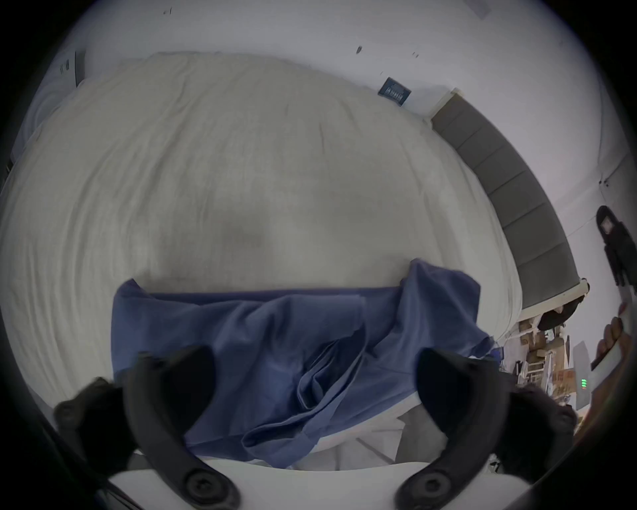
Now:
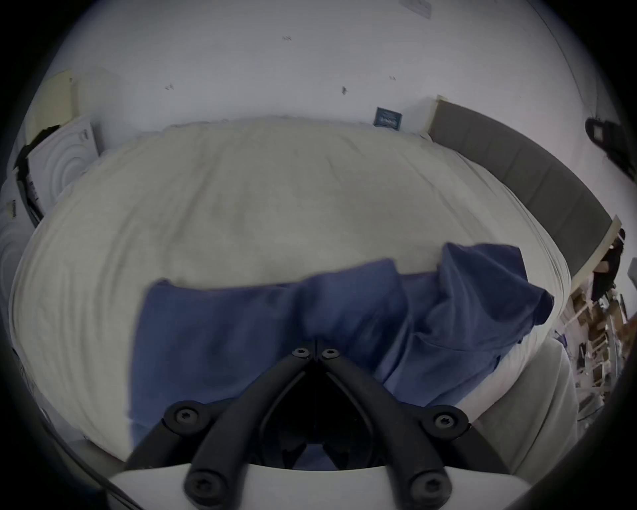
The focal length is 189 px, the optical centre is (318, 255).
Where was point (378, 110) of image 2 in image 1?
[388, 80]
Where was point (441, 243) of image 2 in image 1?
[411, 258]
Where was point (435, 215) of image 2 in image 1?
[413, 221]
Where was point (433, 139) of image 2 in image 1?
[433, 127]
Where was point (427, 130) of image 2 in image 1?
[431, 116]
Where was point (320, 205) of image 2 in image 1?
[300, 189]
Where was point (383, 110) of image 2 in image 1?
[393, 82]
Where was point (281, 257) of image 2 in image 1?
[249, 253]
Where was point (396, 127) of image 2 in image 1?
[400, 103]
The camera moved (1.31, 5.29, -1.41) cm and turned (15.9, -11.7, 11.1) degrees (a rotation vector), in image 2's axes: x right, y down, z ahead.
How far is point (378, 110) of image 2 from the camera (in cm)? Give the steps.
In image 1: (388, 80)
Lens distortion: too large to triangulate
Depth by eye ≈ 87.1 cm
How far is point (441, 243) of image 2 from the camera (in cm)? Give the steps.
In image 1: (411, 258)
Lens distortion: too large to triangulate
Depth by eye ≈ 24.2 cm
